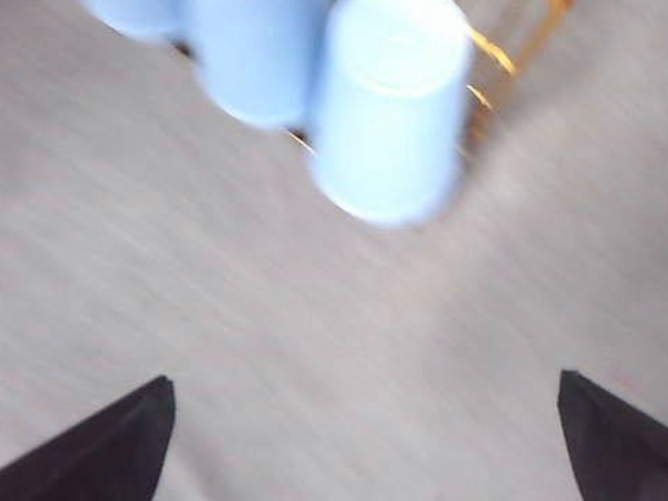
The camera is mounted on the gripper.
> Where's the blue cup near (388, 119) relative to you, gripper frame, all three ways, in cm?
0.8 centimeters to the right; 2.7 centimeters up; 16.1 centimeters forward.
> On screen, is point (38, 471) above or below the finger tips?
Below.
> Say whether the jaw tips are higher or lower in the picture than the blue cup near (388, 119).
Lower.
